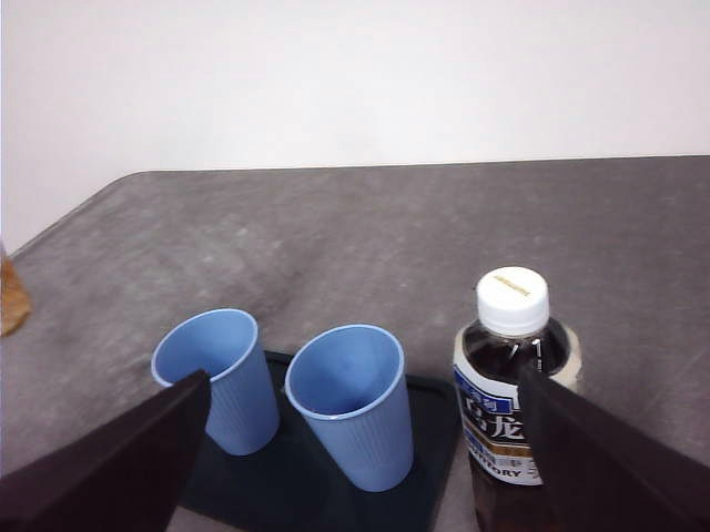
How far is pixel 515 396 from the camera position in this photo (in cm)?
22.5

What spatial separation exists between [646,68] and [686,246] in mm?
235

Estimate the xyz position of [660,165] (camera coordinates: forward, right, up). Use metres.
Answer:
(0.645, 0.380, 0.127)

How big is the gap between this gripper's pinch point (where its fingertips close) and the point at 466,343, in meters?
0.135

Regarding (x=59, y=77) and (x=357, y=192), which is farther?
(x=59, y=77)

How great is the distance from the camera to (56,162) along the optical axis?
1050mm

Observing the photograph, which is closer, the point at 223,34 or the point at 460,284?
the point at 460,284

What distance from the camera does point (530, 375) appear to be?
0.376 feet

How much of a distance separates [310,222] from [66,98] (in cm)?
57.7

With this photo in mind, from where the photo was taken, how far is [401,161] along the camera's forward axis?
796 mm

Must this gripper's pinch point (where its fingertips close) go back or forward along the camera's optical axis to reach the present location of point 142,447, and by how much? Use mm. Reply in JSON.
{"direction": "back", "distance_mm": 32}

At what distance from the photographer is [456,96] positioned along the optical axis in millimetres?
703

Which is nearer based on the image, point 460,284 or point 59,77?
point 460,284

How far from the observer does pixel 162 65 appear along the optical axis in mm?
822

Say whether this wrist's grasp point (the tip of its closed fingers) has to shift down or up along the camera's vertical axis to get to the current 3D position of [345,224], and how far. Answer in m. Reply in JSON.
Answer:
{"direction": "up", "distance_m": 0.086}

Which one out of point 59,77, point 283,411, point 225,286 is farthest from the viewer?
point 59,77

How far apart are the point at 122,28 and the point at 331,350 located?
71.1cm

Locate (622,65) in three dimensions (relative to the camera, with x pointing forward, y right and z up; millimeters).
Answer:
(610, 314, 242)

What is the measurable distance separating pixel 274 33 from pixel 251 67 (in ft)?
0.229

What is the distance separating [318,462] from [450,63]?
0.532m

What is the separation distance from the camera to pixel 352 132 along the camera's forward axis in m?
0.791

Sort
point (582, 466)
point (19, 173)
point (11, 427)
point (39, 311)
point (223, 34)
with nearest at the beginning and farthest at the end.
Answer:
point (582, 466) → point (11, 427) → point (39, 311) → point (223, 34) → point (19, 173)

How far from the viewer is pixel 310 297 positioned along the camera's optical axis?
22.88 inches

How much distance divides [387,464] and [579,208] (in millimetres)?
410

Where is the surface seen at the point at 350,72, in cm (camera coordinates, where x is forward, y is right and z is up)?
(72.9, -2.0, 28.0)

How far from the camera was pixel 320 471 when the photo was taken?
39.8cm

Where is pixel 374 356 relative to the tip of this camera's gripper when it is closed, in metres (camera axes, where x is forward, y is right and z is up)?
(0.253, 0.007, -0.040)
